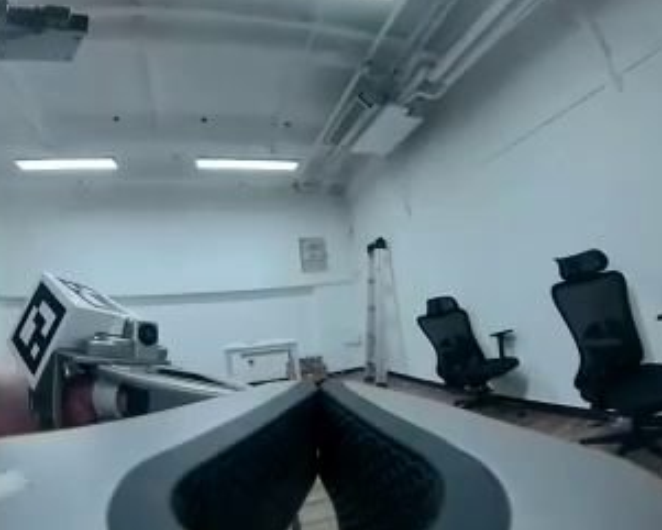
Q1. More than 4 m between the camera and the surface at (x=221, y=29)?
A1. No.

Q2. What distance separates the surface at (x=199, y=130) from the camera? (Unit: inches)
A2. Depth: 146.5 in.

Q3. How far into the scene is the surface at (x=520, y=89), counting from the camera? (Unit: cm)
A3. 222.8 cm, roughly.

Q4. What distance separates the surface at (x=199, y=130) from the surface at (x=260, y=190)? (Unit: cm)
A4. approx 152.0 cm

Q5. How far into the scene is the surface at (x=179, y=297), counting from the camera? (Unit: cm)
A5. I'd estimate 450.9 cm.

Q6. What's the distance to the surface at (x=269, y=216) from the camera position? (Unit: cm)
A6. Close to 507.3 cm.

